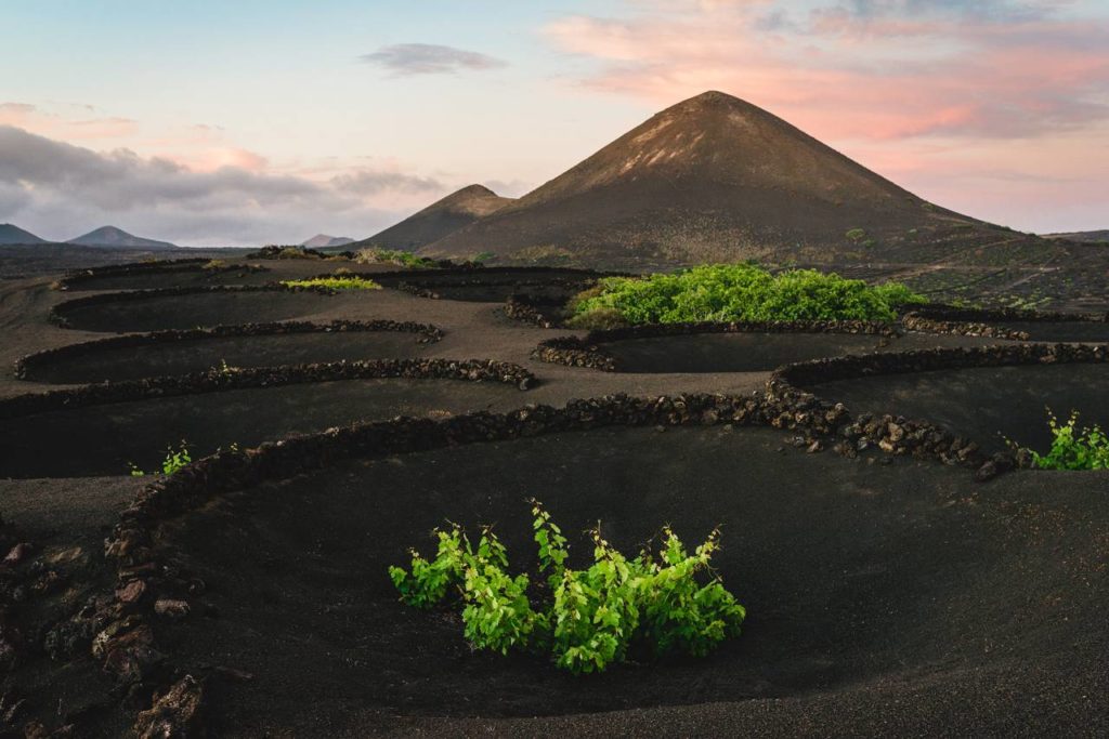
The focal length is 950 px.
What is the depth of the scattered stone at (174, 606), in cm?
726.2
